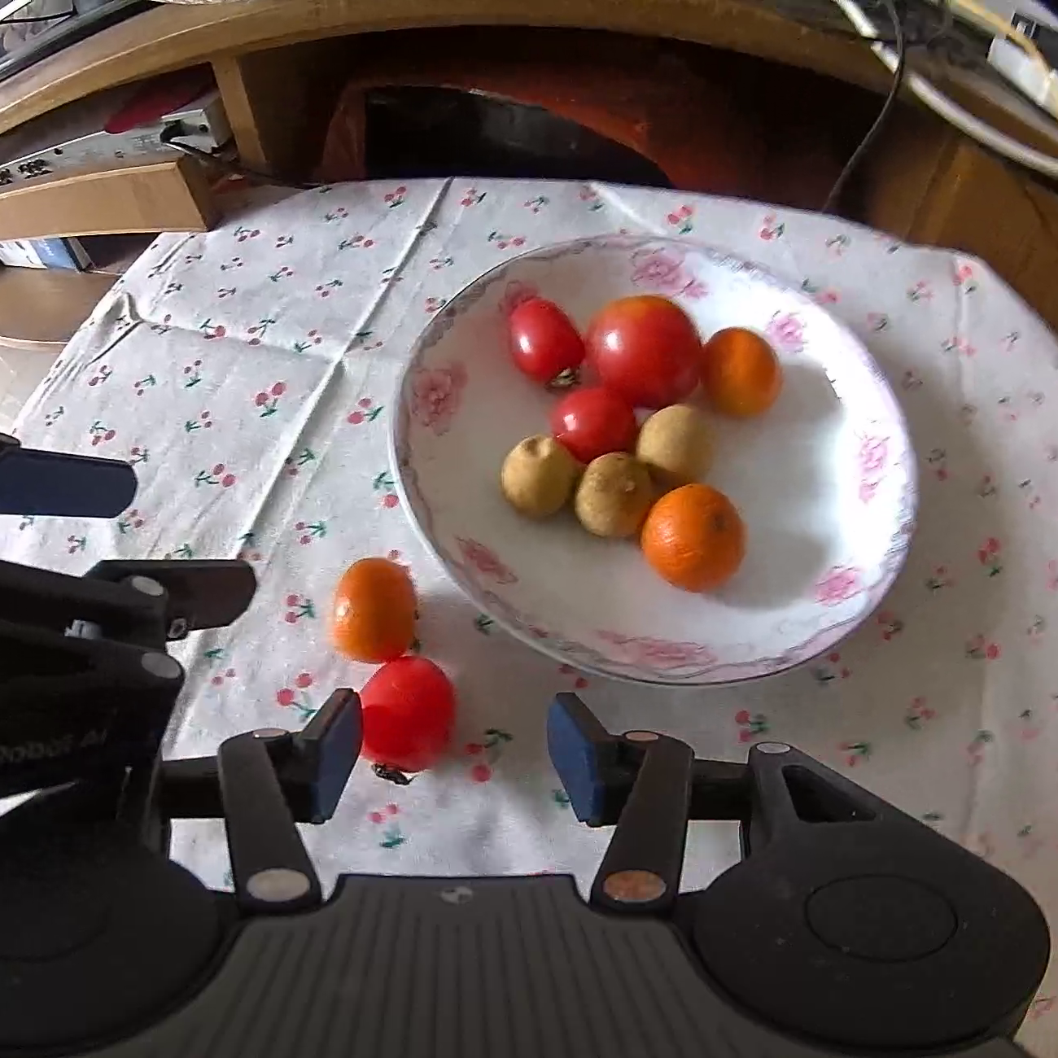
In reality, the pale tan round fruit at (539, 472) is 25 mm wide.
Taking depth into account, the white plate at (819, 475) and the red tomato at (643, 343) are 82 mm apart.
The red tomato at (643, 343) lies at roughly 190 mm from the camera.
